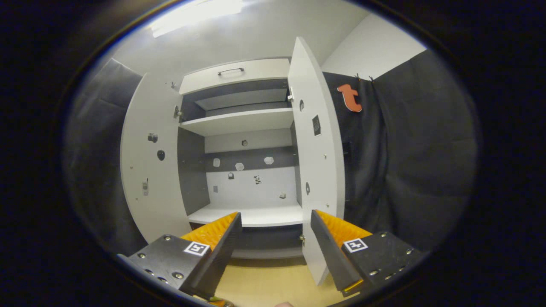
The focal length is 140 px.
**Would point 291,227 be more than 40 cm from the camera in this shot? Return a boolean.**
True

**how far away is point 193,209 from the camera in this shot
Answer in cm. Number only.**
52.3

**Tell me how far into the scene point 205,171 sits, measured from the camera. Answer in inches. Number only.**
28.0

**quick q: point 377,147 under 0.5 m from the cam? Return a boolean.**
False

